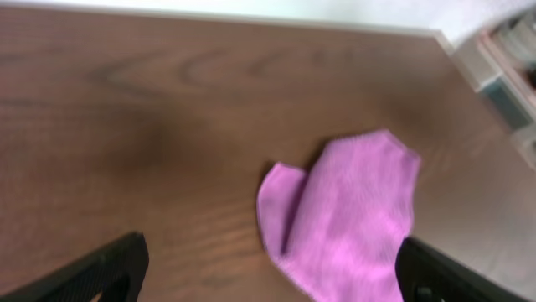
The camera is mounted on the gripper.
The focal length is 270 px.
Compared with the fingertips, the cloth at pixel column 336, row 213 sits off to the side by 0.077m to the right.
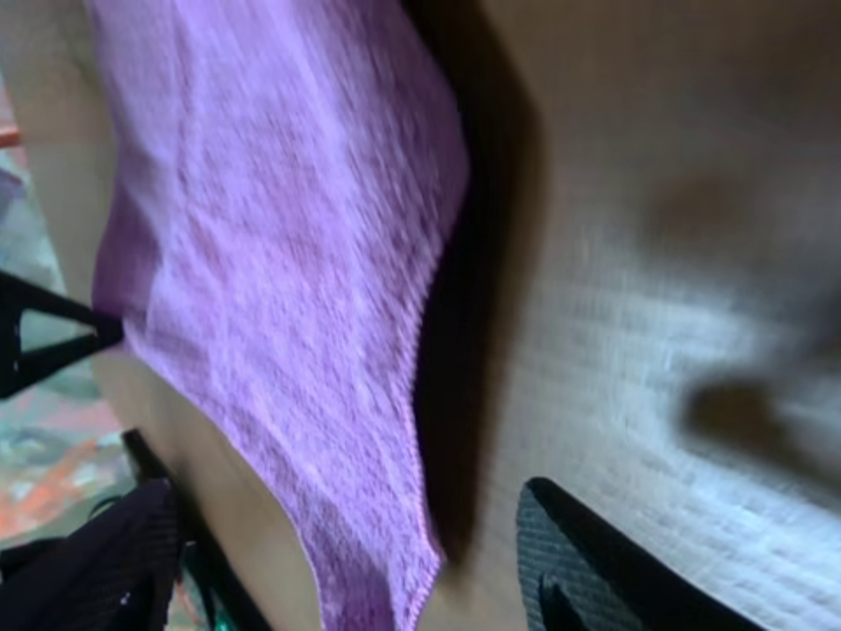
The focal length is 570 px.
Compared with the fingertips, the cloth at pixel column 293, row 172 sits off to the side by 0.015m to the left.
